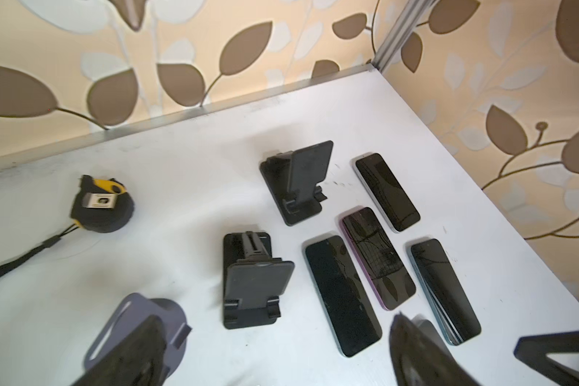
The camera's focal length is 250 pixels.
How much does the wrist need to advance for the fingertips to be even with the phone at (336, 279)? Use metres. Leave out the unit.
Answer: 0.208
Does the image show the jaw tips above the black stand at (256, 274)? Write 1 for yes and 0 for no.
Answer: 0
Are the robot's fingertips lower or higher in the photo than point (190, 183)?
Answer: lower
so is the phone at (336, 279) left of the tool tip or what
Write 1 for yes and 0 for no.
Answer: 0
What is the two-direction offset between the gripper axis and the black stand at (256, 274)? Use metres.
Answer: 0.021 left, 0.097 down
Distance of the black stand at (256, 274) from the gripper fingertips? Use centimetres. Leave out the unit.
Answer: 16.0
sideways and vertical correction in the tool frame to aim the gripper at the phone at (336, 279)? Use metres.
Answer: 0.090 right, 0.188 down
